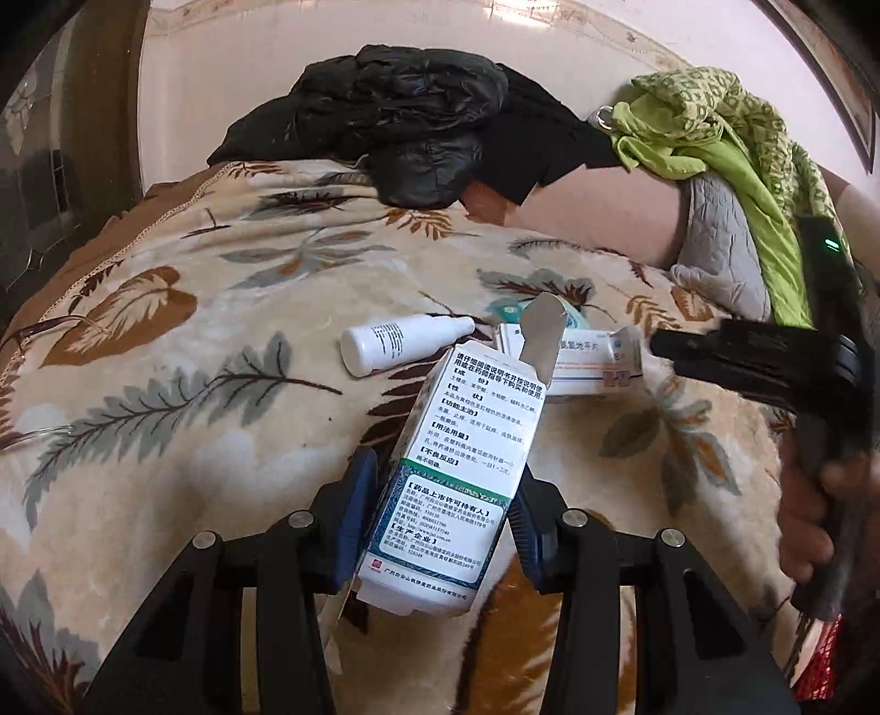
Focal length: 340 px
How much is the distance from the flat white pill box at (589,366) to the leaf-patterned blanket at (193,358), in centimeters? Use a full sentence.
The vector from the flat white pill box at (589,366) to the leaf-patterned blanket at (193,358) has a length of 27.3 centimeters.
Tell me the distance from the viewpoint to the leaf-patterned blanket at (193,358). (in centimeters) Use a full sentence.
Relative to the camera, the leaf-patterned blanket at (193,358) sits at a depth of 18.3 centimeters.
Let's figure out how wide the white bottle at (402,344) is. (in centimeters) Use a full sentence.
A grasp on the white bottle at (402,344) requires a jaw opening of about 2.9 centimeters.
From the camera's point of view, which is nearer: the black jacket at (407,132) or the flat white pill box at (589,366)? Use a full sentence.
In the comparison between the black jacket at (407,132) and the flat white pill box at (589,366), the closer to the camera is the flat white pill box.
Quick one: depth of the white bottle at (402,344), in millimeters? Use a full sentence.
From where the picture was taken, the white bottle at (402,344) is about 200 millimeters away.
